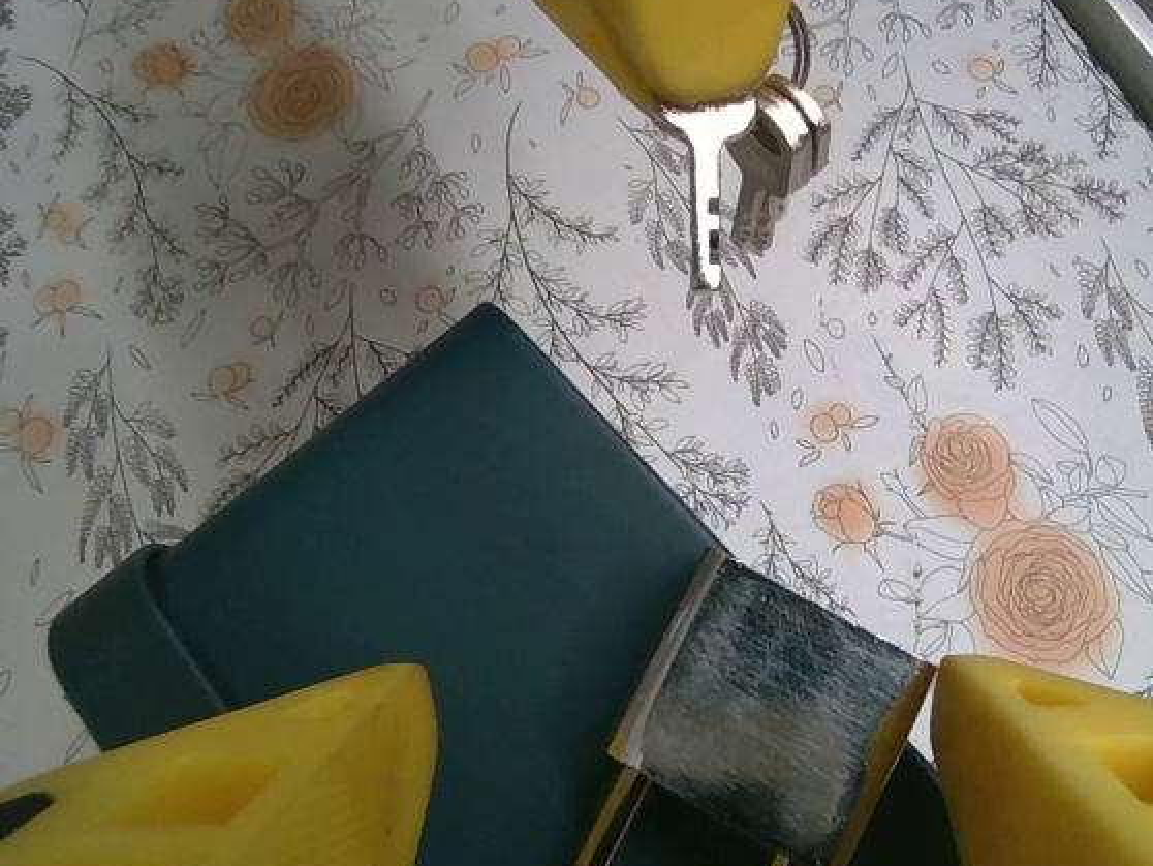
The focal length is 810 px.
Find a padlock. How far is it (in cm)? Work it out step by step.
Location: (782, 714)
Opposite edges: (626, 715), (863, 833)
Size in pixels = sqrt((863 - 626)^2 + (833 - 715)^2) = 265 px
Physical size ≈ 2.8 cm
Depth = focal length * physical size / size in pixels = 810 * 2.8 / 265 = 8.6 cm
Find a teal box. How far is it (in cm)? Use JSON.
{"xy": [434, 585], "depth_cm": 10.7}
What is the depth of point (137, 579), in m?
0.108
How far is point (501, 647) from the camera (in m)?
0.105
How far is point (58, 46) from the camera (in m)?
0.295
